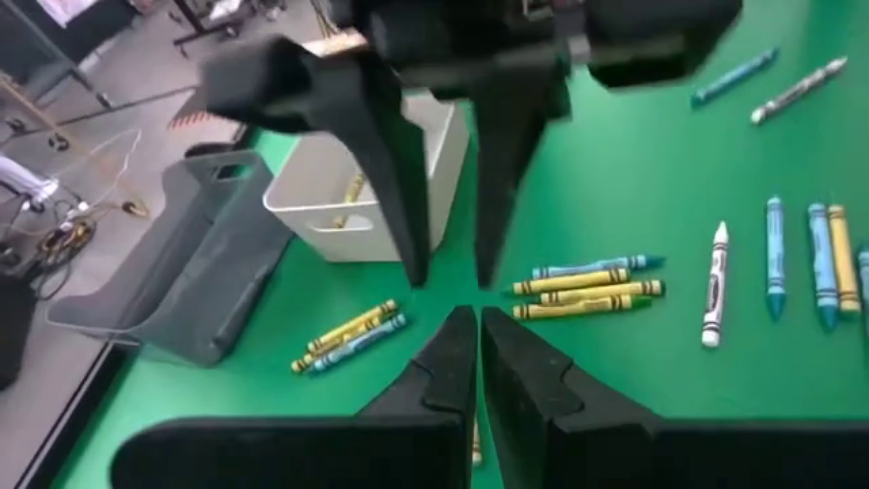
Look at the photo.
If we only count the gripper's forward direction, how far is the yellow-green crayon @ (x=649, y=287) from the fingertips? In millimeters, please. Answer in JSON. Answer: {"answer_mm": 164}
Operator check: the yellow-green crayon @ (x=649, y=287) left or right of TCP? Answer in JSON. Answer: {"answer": "right"}
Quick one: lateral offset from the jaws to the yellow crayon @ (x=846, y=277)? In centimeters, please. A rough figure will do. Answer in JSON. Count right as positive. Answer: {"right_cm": 22}
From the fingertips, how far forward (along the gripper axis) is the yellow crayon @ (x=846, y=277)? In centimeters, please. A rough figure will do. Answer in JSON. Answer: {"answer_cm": 13}
